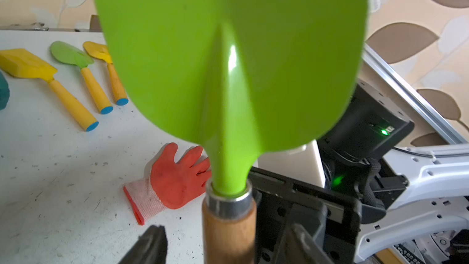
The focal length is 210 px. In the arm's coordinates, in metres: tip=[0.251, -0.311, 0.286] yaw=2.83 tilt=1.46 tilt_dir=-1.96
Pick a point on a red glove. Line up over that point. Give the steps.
Red glove: at (176, 185)
Spot straight below the gripper: (226, 235)
Offset right in the picture ≈ 0.058 m, ignoring height (the point only appears left of the landing spot because of the viewpoint)
Offset up in the picture ≈ 0.216 m
Picture right, in the arm's axes = (cos(yaw), sin(yaw)) = (cos(2.83), sin(2.83)) = (-0.952, 0.307)
Picture up, in the arm's axes = (-sin(yaw), cos(yaw)) = (-0.307, -0.952)
Move = offset right × picture right + offset up × picture up = 0.058 × (-0.952, 0.307) + 0.216 × (-0.307, -0.952) = (-0.122, -0.188) m
New position = tip + move = (0.251, -0.311) + (-0.122, -0.188) = (0.129, -0.499) m
Distance to move = √((-0.122)² + (-0.188)²) = 0.224 m
Lined up already (within 0.02 m)? 0.224 ≥ 0.02, so no
